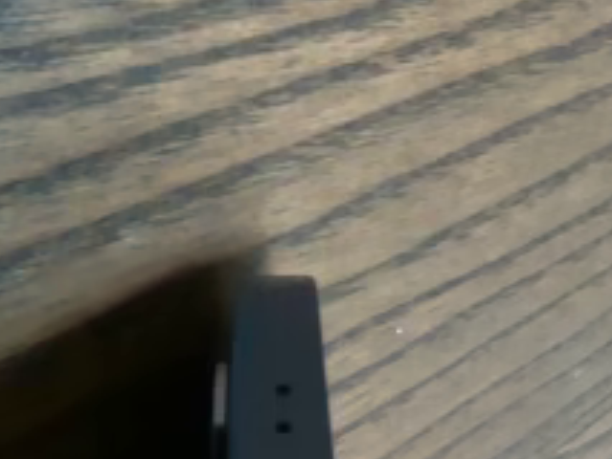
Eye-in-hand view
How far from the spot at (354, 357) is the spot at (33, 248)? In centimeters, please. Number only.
4.9
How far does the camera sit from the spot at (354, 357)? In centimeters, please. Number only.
11.3
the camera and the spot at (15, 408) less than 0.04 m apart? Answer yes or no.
No
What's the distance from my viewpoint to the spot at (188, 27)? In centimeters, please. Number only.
7.8
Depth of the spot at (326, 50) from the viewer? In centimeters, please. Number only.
9.1
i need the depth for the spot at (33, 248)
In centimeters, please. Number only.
7.6
